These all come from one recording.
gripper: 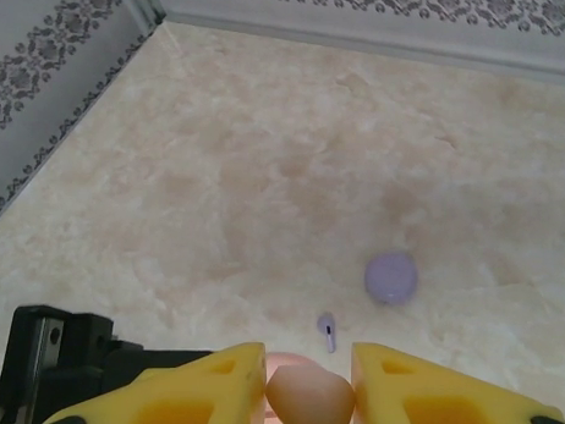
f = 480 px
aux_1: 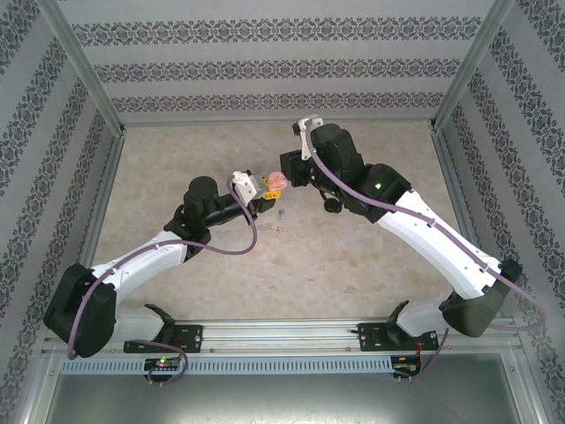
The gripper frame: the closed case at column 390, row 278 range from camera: 45.0 cm
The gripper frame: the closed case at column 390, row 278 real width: 4.9 cm
